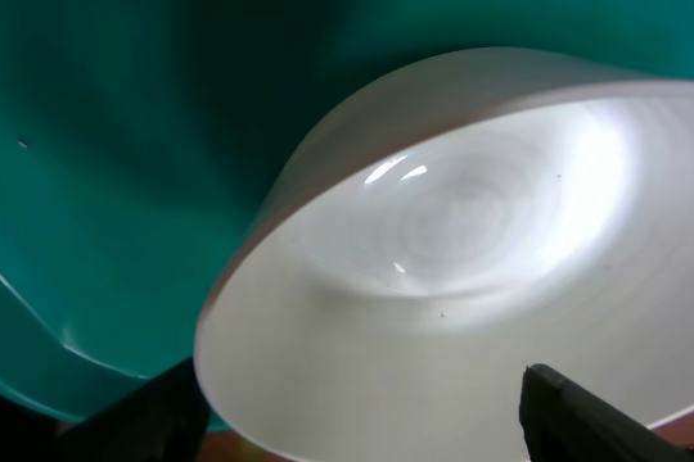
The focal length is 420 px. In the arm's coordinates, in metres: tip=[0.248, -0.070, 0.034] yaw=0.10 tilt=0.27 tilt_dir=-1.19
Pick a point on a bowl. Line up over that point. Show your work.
Bowl: at (471, 244)
Spot straight below the gripper: (357, 284)
Error right in the picture ~ 0.031 m
Error up in the picture ~ 0.011 m
Picture right, in the arm's axes = (cos(yaw), sin(yaw)) = (cos(0.10), sin(0.10)) = (0.995, 0.100)
Picture up, in the arm's axes = (-sin(yaw), cos(yaw)) = (-0.100, 0.995)
Move = error right * picture right + error up * picture up = 0.031 * (0.995, 0.100) + 0.011 * (-0.100, 0.995) = (0.030, 0.014) m
Target = tip + move = (0.248, -0.070) + (0.030, 0.014) = (0.278, -0.056) m
Distance to move = sqrt(0.030**2 + 0.014**2) = 0.033 m
Lined up before moving (within 0.02 m)? 0.033 >= 0.02, so no
